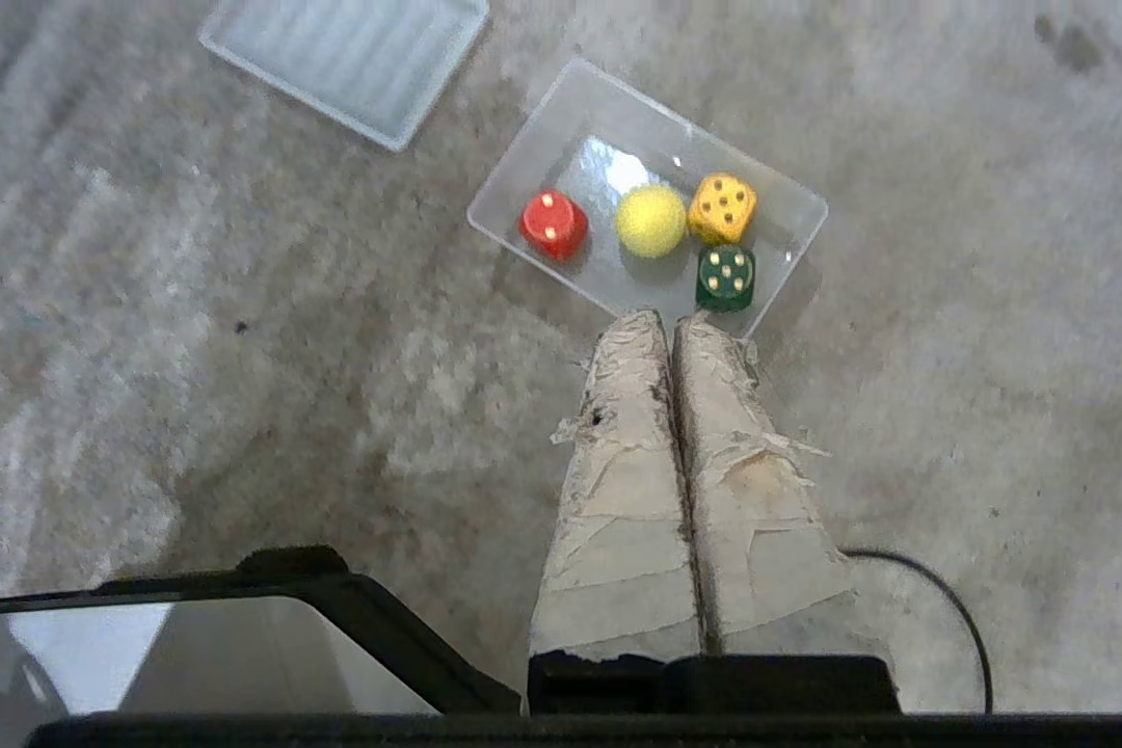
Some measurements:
What gripper opening do I need for the green die at pixel 725,273? A rough figure will do.
49 mm
More than 90 mm wide: is that true of the yellow-green tennis ball at pixel 651,211? Reply YES or NO.
NO
Distance between the green die at pixel 725,273 and the yellow-green tennis ball at pixel 651,211 please
A rough figure will do.
86 mm
